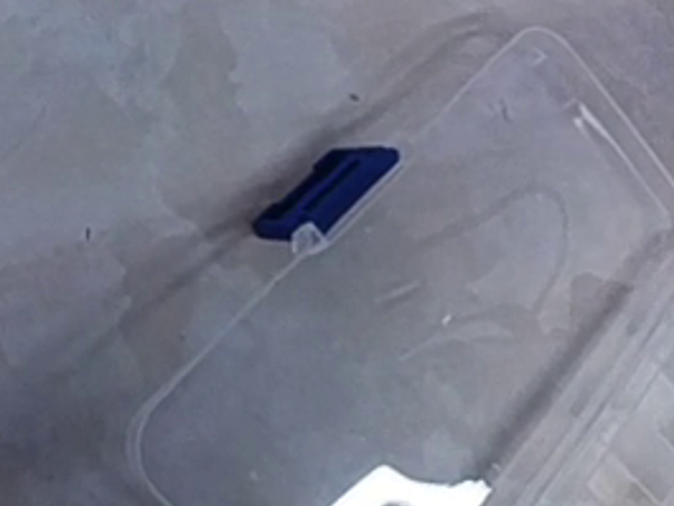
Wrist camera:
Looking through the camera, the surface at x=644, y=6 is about 23 cm away.
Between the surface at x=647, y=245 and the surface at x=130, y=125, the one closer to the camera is the surface at x=130, y=125.
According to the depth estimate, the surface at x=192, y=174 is 17 cm from the camera.
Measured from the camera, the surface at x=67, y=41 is 17 cm away.
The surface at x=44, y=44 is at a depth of 17 cm.
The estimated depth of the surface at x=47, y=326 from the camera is 16 cm.
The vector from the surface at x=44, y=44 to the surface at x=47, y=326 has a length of 6 cm.
